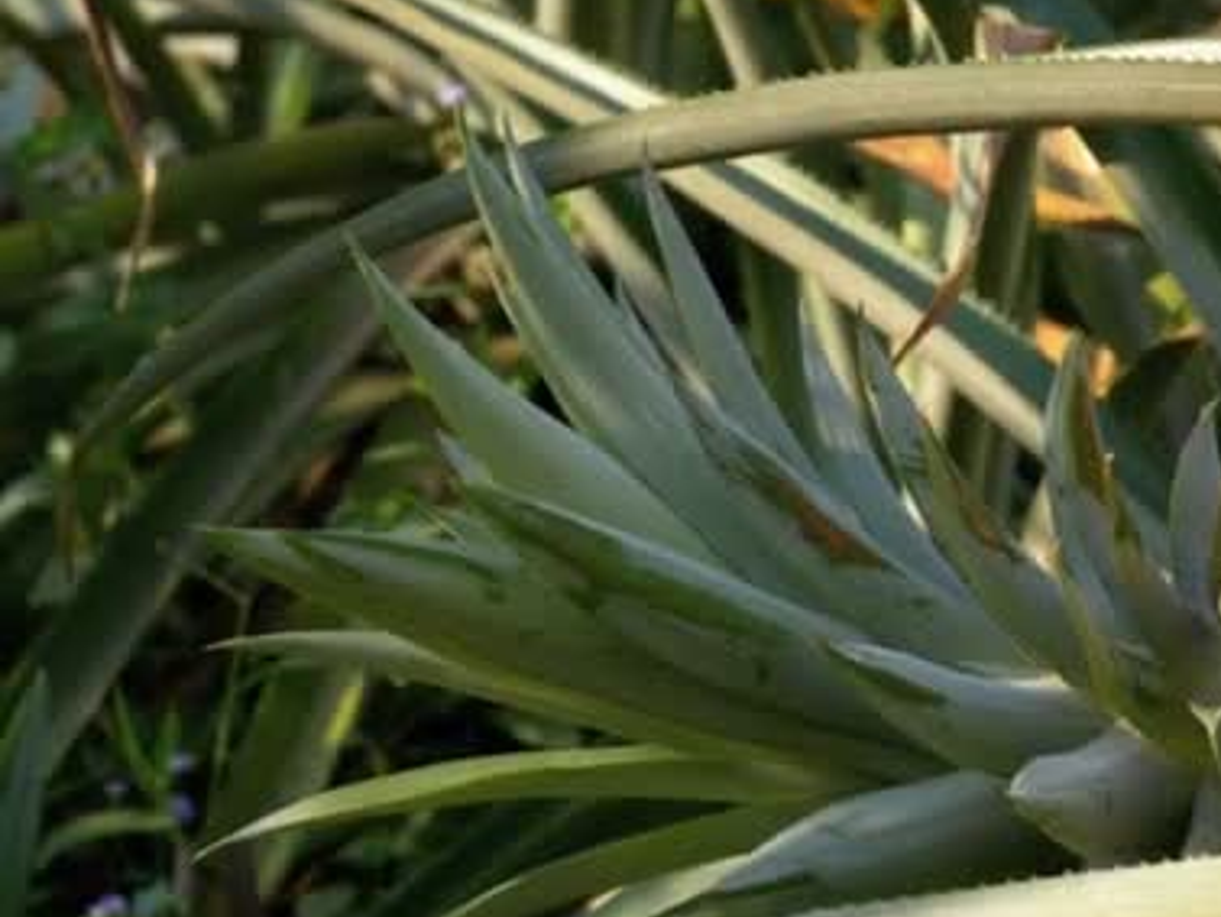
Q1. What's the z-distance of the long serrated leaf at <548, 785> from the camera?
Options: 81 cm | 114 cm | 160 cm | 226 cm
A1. 114 cm

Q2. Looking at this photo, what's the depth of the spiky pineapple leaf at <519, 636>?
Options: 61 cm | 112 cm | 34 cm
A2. 112 cm

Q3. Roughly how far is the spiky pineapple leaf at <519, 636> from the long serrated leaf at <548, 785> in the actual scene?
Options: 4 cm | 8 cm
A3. 4 cm

